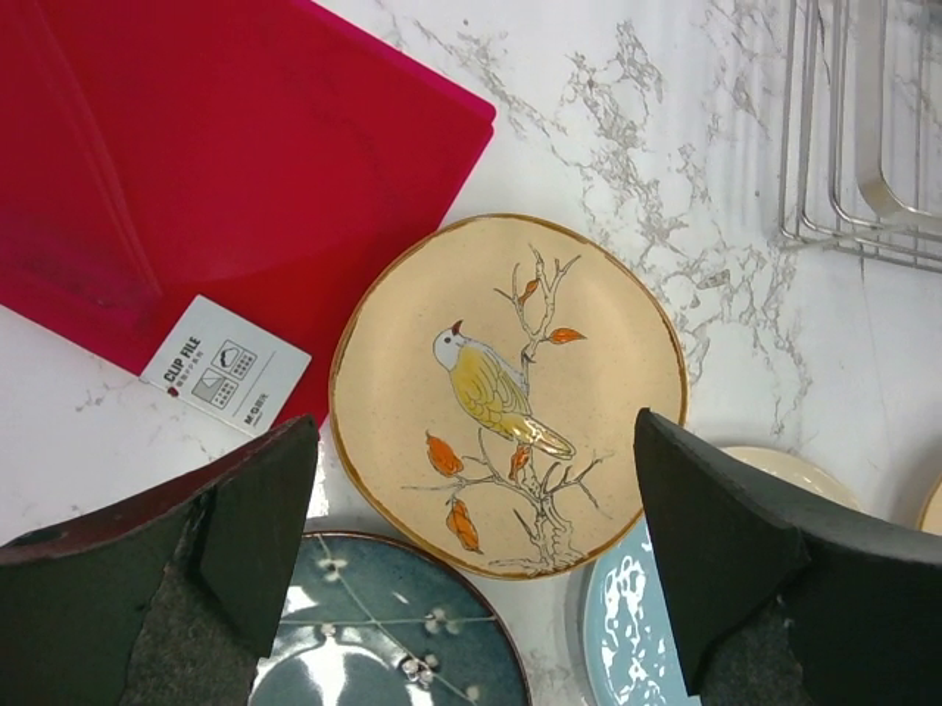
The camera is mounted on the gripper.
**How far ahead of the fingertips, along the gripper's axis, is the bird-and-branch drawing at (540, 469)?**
8.1 cm forward.

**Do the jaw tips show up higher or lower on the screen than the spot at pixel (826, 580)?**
In the frame, the jaw tips appear higher than the spot at pixel (826, 580).

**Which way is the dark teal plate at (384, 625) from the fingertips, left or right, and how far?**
4.9 cm left, more or less.

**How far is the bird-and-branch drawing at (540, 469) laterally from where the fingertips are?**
3.7 cm right or so.

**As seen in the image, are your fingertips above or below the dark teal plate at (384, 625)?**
In the image, the fingertips are above the dark teal plate at (384, 625).

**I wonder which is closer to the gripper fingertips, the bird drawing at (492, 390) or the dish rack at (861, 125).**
the bird drawing

